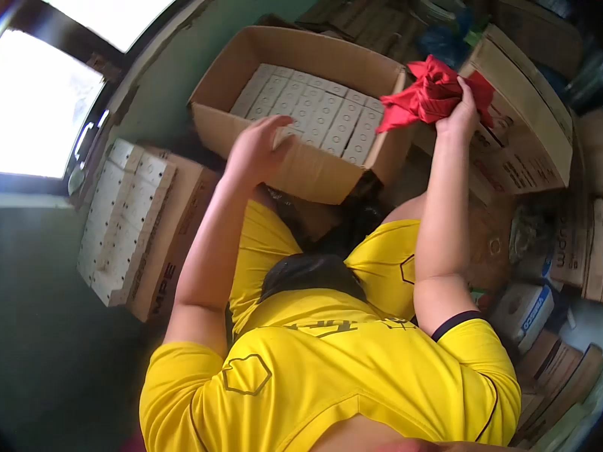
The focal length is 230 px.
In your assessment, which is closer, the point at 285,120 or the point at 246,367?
the point at 246,367

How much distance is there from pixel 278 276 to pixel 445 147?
0.400 meters

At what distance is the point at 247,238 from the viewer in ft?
1.652

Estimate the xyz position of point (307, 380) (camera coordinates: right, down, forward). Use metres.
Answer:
(0.007, 0.154, 0.193)

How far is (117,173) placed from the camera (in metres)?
0.444

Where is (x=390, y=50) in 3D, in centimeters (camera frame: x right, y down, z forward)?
(37.6, -73.7, 70.8)

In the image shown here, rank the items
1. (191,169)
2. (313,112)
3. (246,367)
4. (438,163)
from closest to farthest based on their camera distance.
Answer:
(246,367), (438,163), (191,169), (313,112)

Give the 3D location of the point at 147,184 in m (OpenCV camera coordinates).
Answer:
(-0.385, -0.108, 0.483)

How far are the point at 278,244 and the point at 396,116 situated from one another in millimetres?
388

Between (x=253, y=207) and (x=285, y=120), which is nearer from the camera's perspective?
(x=285, y=120)

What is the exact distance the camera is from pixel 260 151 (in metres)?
0.355

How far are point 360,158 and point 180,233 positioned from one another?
20.46 inches

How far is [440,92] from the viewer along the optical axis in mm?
280

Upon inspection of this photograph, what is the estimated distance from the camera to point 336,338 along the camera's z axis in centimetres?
25.7

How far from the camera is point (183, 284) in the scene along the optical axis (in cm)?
34.0

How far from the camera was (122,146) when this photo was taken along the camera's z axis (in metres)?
0.436

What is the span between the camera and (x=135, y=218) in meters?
0.495

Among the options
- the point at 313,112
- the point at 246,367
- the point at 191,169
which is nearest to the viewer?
the point at 246,367

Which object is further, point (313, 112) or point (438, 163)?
point (313, 112)

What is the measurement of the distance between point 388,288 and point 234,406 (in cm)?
33.9

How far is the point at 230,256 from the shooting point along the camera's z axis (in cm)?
36.8

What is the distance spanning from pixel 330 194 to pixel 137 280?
0.563 metres

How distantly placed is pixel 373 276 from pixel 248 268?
0.864 feet
